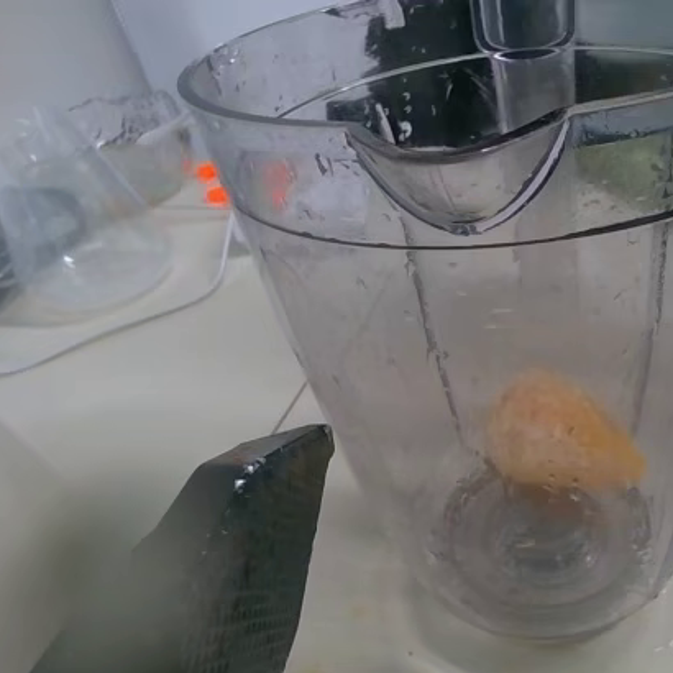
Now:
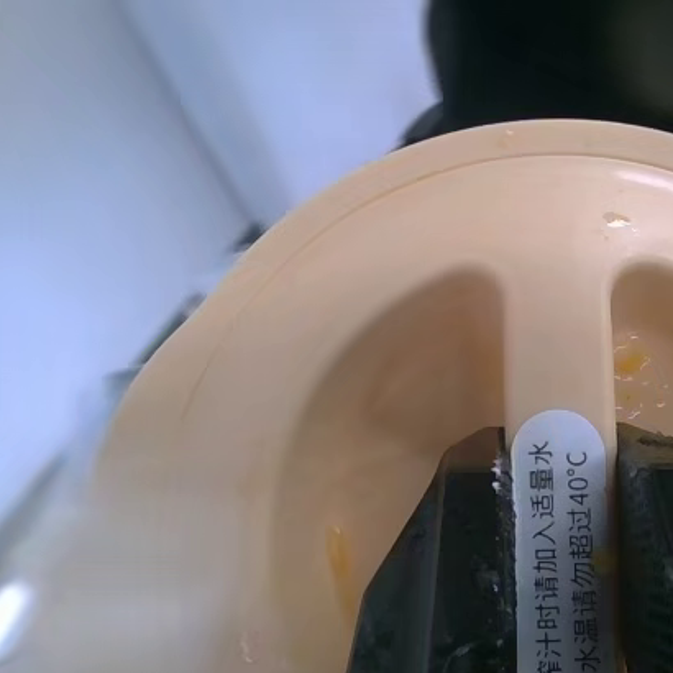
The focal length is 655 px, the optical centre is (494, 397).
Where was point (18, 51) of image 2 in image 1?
out of view
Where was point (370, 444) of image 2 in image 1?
out of view
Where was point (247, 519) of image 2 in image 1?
out of view
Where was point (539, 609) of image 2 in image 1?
out of view
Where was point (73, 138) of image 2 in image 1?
out of view
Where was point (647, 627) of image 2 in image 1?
on the gripper
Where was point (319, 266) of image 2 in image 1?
out of view
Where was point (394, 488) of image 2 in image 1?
out of view
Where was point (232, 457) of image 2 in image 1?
out of view
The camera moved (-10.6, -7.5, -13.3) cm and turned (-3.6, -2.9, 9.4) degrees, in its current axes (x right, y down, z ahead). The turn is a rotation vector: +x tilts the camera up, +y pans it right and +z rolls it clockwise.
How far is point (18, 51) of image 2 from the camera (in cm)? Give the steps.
In image 1: out of view, so can't triangulate
Depth by eye: about 81.3 cm
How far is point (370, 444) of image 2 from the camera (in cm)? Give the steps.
In image 1: out of view, so can't triangulate
Depth by eye: about 10.9 cm
